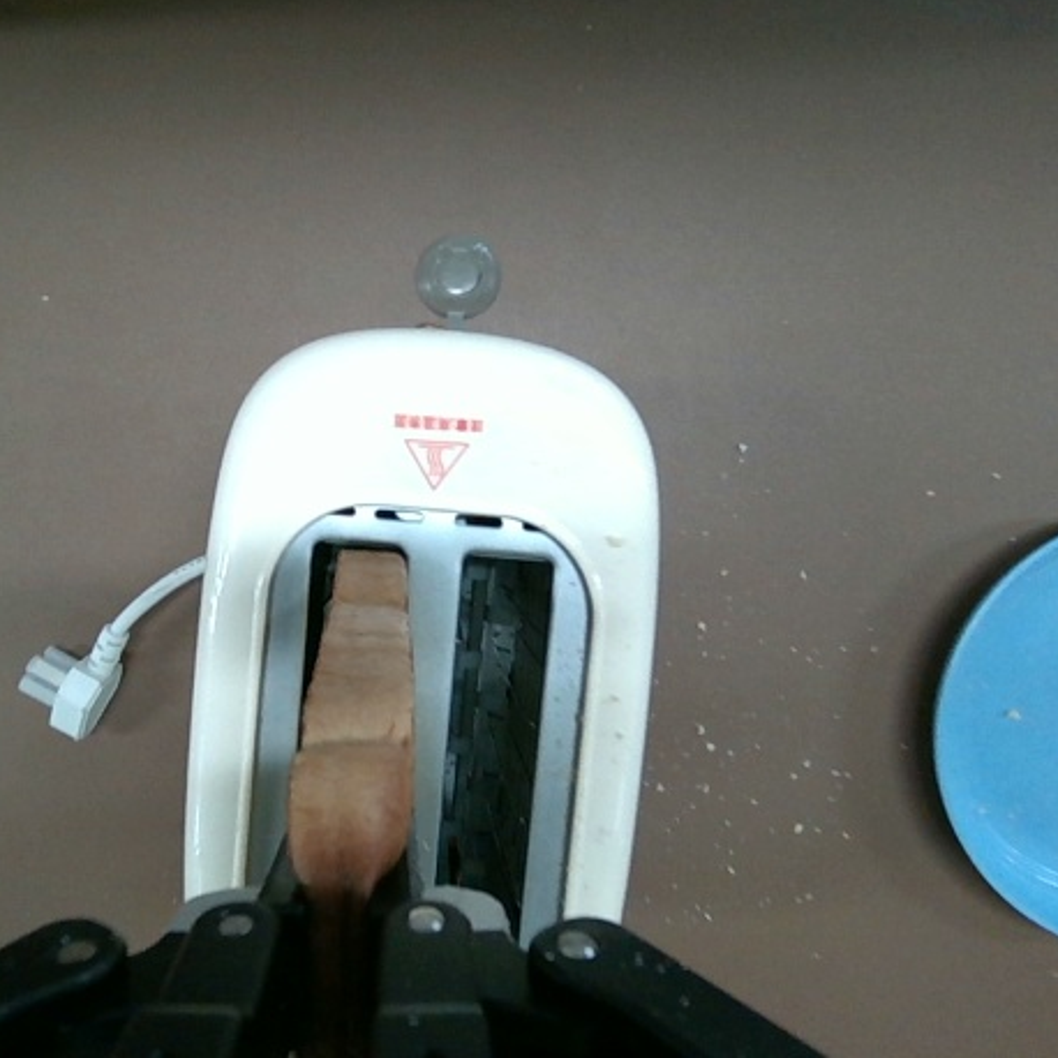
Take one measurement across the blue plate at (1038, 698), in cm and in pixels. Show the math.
Actual span ≈ 16.1 cm
Opposite edges: (1036, 553), (1036, 920)
Span in pixels = 920 - 553 = 367 px
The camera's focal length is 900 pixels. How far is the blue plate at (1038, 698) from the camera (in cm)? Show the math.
Distance from the camera = focal length × actual span / span in pixels = 900 × 16.1 / 367 = 39.5 cm
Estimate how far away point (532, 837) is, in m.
0.25
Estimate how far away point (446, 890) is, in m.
0.14
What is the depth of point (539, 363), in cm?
24.5
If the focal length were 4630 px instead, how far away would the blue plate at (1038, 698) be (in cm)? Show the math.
Distance from the camera = focal length × actual span / span in pixels = 4630 × 16.1 / 367 = 203.1 cm
